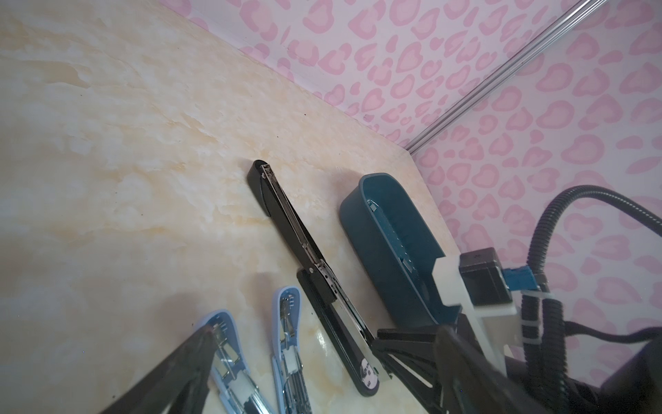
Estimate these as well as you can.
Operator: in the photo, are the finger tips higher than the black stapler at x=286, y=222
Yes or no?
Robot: no
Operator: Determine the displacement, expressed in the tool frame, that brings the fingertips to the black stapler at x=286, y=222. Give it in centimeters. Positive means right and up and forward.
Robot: -4.0, -5.2, 17.8
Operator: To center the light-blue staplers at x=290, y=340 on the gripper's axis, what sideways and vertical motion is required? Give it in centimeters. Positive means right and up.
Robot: -2.8, -11.4
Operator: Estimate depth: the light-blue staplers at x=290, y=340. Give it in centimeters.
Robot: 21.6
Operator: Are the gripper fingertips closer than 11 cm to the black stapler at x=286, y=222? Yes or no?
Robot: no
